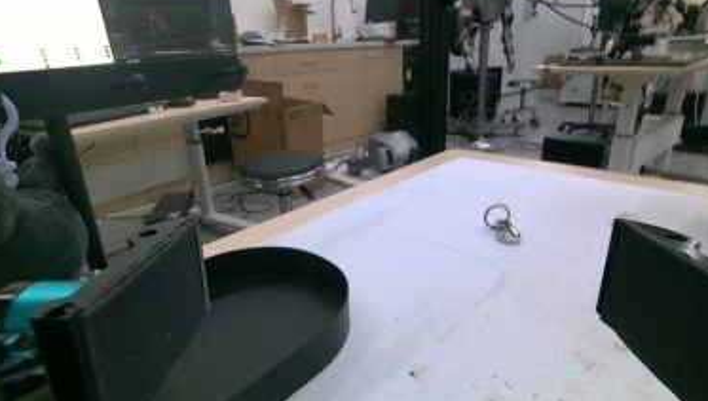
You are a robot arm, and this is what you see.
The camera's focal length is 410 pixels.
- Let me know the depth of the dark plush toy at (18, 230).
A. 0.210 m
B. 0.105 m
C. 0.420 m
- A
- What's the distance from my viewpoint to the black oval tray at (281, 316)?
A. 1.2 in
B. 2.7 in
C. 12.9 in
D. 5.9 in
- C
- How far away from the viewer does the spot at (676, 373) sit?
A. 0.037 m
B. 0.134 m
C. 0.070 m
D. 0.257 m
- C
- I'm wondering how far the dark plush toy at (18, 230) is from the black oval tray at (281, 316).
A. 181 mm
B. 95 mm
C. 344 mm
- A
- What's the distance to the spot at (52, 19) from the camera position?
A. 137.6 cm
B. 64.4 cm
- A
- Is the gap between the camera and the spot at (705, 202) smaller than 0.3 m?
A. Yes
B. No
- B
